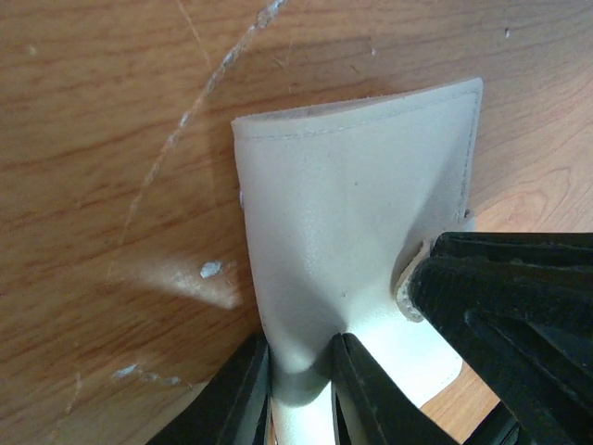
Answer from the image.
how far the point at 435,92 from the point at 191,44
In mm, please. Answer in a sentence.
They're about 57mm apart.
Tell me the distance from the viewpoint to the point at 167,340. In mm, please. Answer in a sentence.
It's about 80mm away.
the depth at the point at 553,260 in mm? Answer in a sentence.
The point at 553,260 sits about 86mm away.
Going by depth from the camera, is the point at 191,44 the nearer one relative to the point at 435,92?
Yes
please estimate depth for the point at 263,369
In mm, please. Tell me briefly.
83mm or so.
Estimate the camera's range to the point at 54,343. In mm, please. Answer in a sentence.
That's 66mm.
Estimate depth: the point at 90,219. In mm, please. Tell me briefly.
Estimated at 64mm.
